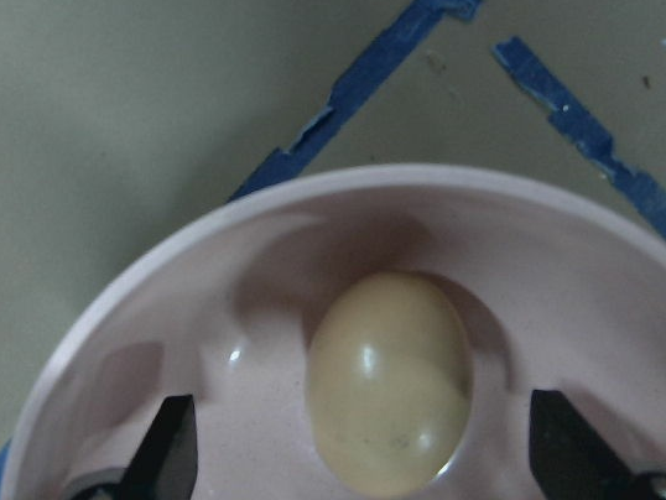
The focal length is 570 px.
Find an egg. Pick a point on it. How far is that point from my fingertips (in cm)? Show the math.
Where the fingertips would meet: pixel (358, 410), depth ~ 16.0 cm
Egg: pixel (389, 357), depth ~ 13.8 cm
Forward = object depth - fingertip depth = 13.8 - 16.0 = -2.2 cm
Right of the fingertips ~ 0.6 cm
Down from the fingertips ~ -2.1 cm
Total distance = sqrt(forward**2 + right**2 + down**2) = sqrt((-2.2)**2 + 0.6**2 + (-2.1)**2) = 3.1 cm
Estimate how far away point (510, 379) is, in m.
0.166
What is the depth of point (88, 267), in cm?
16.7
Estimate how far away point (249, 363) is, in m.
0.167
